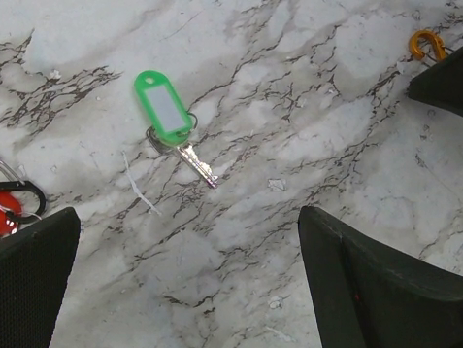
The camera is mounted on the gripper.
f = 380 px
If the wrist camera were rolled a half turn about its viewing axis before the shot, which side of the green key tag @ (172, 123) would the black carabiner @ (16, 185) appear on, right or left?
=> right
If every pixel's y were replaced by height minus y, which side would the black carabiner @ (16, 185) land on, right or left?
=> left
